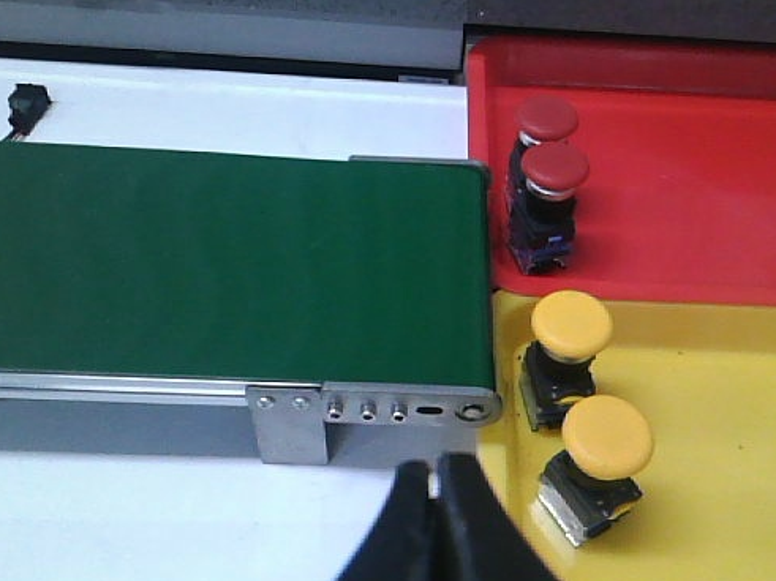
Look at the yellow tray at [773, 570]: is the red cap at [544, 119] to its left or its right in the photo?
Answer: left
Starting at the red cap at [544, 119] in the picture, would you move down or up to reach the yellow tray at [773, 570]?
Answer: down
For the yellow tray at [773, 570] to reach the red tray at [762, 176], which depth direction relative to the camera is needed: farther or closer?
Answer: farther
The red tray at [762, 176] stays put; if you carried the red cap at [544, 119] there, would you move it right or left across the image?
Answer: right
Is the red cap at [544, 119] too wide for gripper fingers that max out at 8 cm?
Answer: no
